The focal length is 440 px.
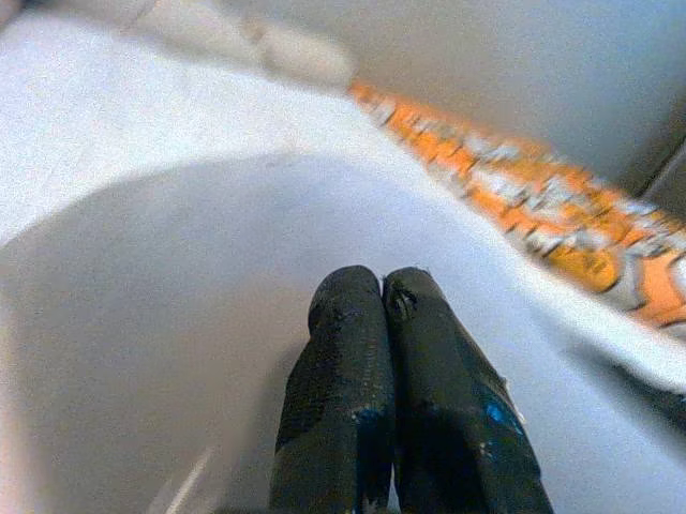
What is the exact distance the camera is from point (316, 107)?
841mm

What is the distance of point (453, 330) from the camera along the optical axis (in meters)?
0.070

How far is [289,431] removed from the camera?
61 mm

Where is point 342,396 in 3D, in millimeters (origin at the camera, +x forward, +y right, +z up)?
(60, 0, -19)

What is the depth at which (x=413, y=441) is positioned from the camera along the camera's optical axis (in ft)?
0.204

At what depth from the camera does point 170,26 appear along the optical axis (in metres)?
0.857

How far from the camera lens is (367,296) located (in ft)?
0.265

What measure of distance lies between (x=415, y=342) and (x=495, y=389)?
0.013 meters

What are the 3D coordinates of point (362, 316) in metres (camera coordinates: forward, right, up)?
(0.073, 0.003, -0.009)

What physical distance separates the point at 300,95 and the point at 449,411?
2.796ft

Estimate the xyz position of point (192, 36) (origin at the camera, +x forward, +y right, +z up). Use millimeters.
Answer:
(869, -303, 440)

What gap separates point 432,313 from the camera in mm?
73

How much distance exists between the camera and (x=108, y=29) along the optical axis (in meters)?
0.799

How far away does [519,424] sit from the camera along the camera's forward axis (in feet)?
0.206
